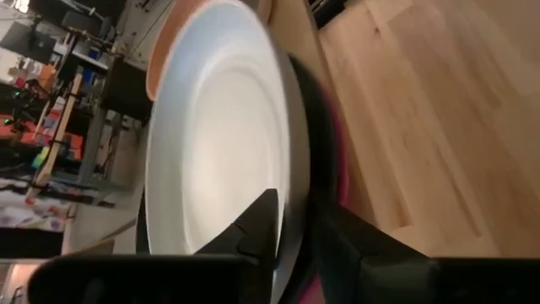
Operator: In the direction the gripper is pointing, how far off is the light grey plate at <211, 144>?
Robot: To be level with the light grey plate at <211, 144>, the gripper must still advance 3.8 in.
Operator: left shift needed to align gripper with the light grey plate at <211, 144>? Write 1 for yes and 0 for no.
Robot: 1
